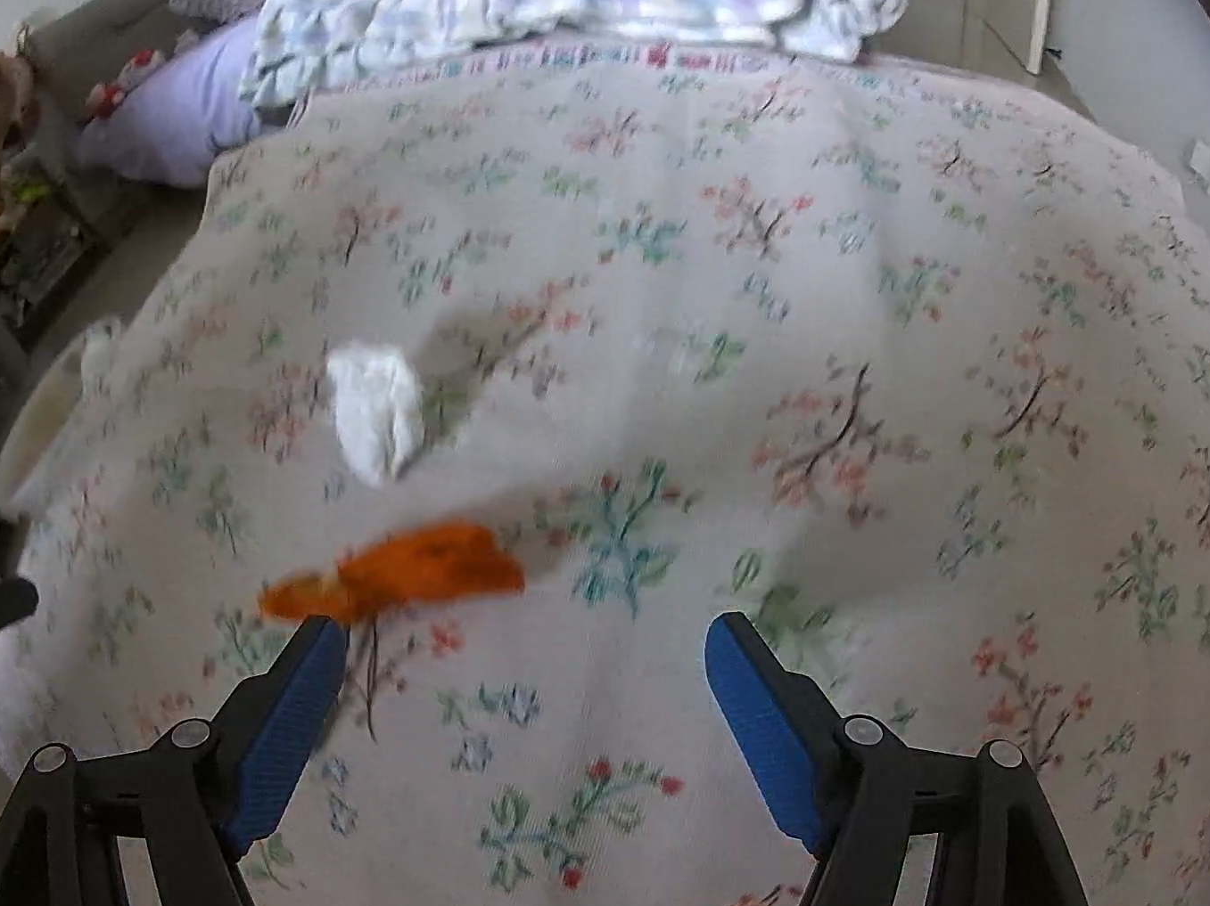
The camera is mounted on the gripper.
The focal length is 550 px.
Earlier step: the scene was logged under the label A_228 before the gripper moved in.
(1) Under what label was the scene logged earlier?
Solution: The scene was logged under the label A_228.
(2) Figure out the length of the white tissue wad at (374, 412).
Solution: 0.048 m
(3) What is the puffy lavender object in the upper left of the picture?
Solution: It looks like a pillow or cushion.
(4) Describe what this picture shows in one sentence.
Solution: A black gripper with blue pads reaches over a bed with a floral cover, where a crumpled white piece and an orange piece of material are lying.
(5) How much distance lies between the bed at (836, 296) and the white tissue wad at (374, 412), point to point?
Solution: 0.168 m
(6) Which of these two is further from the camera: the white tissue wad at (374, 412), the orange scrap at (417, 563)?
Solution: The white tissue wad
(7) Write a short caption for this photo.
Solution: Gripper above a floral bedspread
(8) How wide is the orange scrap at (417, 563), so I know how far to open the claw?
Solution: 0.020 m
